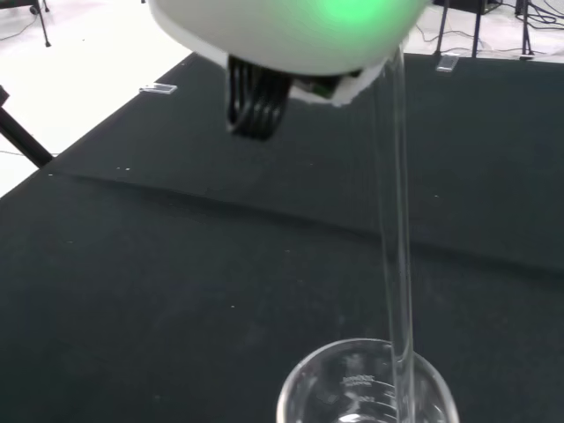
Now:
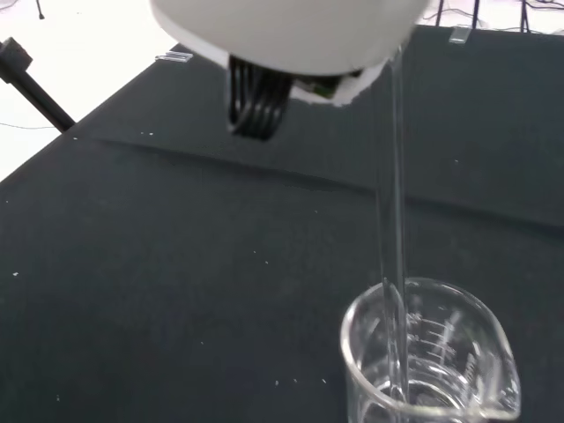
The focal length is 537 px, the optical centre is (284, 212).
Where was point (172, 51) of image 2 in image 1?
[156, 83]
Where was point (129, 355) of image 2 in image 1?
[81, 410]
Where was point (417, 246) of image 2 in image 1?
[390, 288]
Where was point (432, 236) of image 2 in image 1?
[406, 277]
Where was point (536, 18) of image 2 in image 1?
[538, 38]
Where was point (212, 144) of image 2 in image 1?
[188, 180]
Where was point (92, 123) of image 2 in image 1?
[69, 159]
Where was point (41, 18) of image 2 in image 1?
[47, 45]
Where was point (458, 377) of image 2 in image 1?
out of view
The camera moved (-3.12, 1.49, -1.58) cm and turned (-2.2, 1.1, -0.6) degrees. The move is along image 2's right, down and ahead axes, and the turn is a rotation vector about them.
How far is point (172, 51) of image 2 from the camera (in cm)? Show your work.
Same point in image 1: (156, 83)
Lens distortion: small
With the camera's turn undone = (156, 83) rotated by (2.2, -1.1, 0.6) degrees = (145, 59)
Parallax in x = 145 − 172 = -27 px
Pixels from centre = 145 − 284 = -139 px
Depth = (focal length × move right − pixels from centre × move ahead) / parallax = (537 × (-3.12) − (-139) × (-1.58)) / (-27) = (-1675.44 − 219.62) / (-27) = -1895.06 / (-27) = 70.2 cm
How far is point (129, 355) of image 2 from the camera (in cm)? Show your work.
Same point in image 1: (81, 410)
Lens distortion: small
With the camera's turn undone = (81, 410) rotated by (2.2, -1.1, 0.6) degrees = (70, 386)
Parallax in x = 70 − 129 = -59 px
Pixels from centre = 70 − 284 = -214 px
Depth = (focal length × move right − pixels from centre × move ahead) / parallax = (537 × (-3.12) − (-214) × (-1.58)) / (-59) = (-1675.44 − 338.12) / (-59) = -2013.56 / (-59) = 34.1 cm
